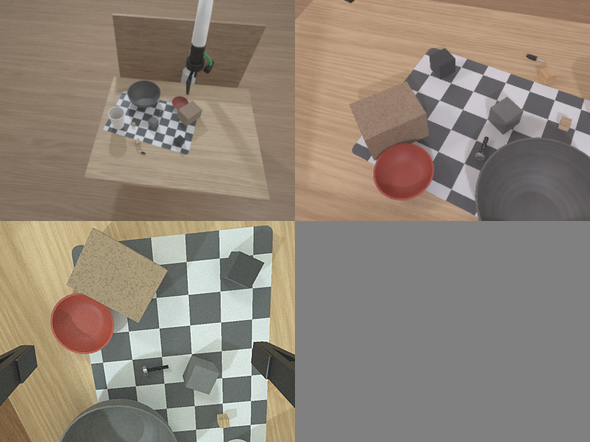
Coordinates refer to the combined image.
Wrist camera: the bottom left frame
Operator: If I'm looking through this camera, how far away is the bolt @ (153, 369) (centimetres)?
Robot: 43 cm
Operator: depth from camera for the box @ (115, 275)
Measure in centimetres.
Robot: 32 cm
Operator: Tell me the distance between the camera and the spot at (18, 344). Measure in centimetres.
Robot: 42 cm
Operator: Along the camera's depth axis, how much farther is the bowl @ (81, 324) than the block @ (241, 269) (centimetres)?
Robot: 6 cm
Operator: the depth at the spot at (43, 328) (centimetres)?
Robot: 42 cm
